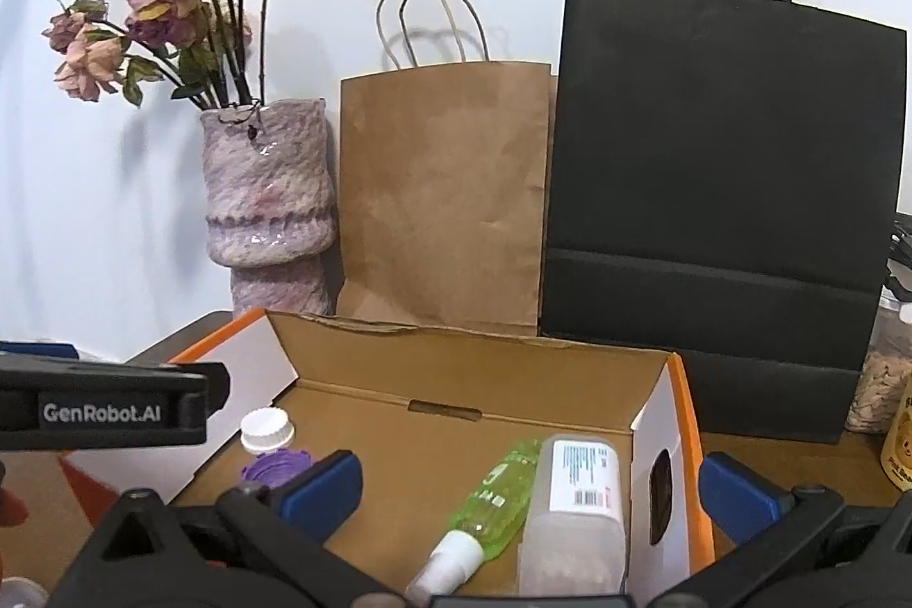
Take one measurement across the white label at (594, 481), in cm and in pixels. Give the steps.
Physical size ≈ 3.0 cm
Endpoints: (551, 479), (619, 483)
Size in pixels = sqrt((619 - 551)^2 + (483 - 479)^2) = 68 px
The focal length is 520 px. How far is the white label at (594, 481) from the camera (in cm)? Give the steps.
Distance = focal length * physical size / size in pixels = 520 * 3.0 / 68 = 22.9 cm
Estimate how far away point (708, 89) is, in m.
0.30
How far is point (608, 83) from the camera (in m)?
0.32
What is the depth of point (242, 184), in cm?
37.9
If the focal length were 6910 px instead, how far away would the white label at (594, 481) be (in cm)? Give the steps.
Distance = focal length * physical size / size in pixels = 6910 * 3.0 / 68 = 304.9 cm
